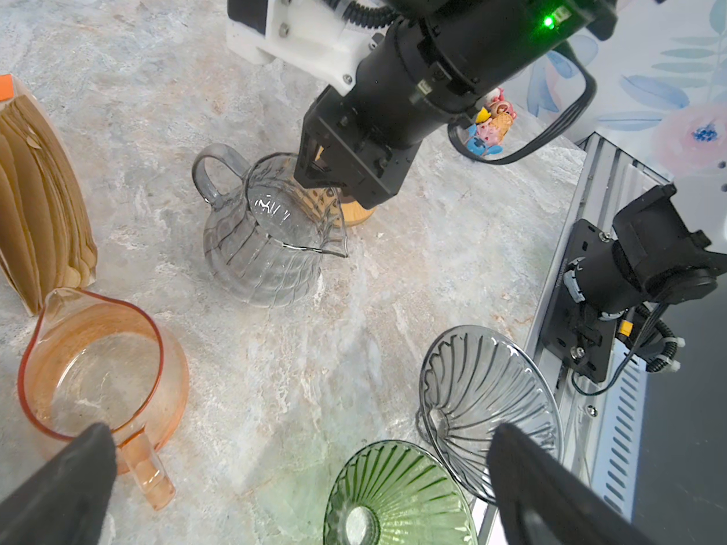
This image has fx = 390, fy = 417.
the brown paper coffee filters at (24, 200) side relative to gripper (left/right) ... Left
remaining TCP advance to the brown paper coffee filters at (24, 200) ... 19 centimeters
